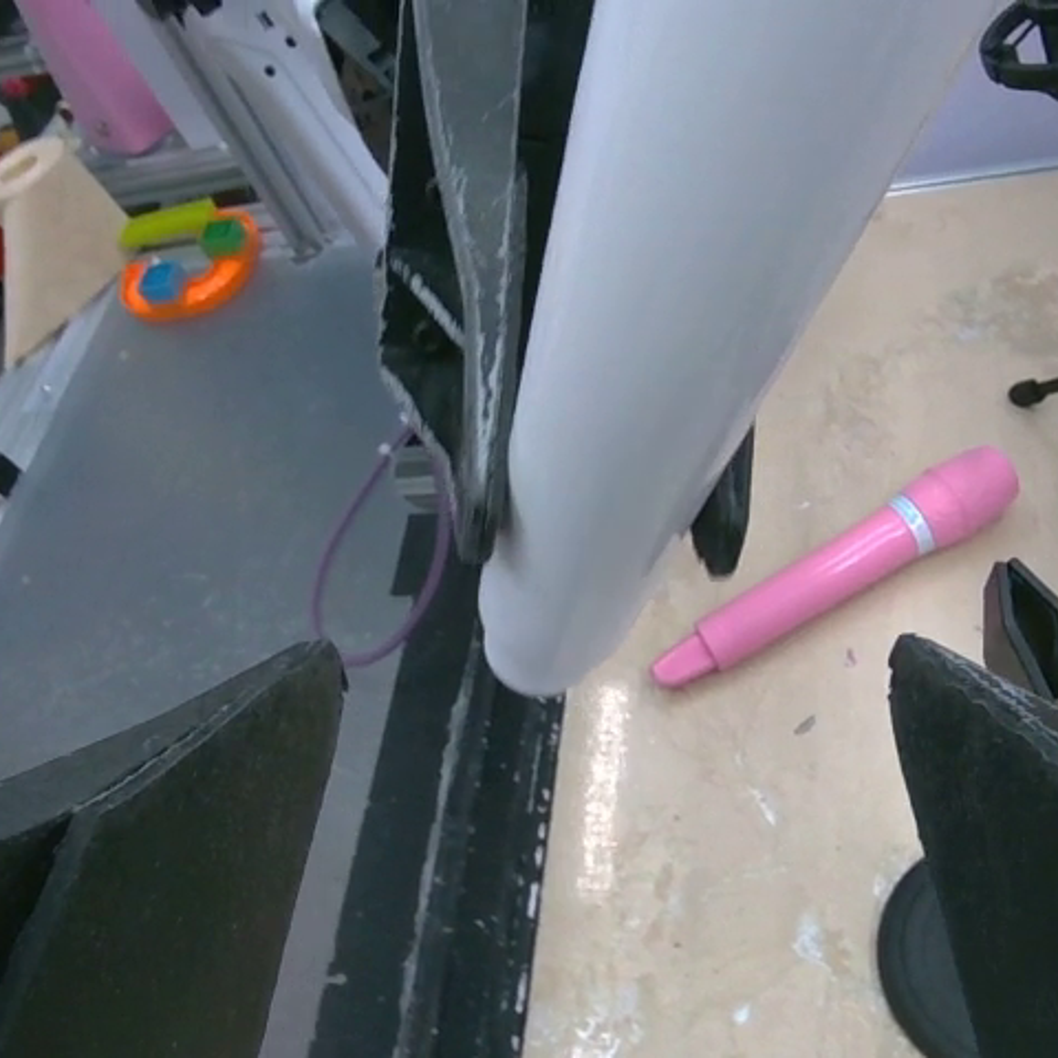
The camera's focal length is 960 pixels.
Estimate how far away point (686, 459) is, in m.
0.129
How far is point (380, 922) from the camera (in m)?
0.517
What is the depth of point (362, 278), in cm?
83.5
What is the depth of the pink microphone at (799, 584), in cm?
54.2
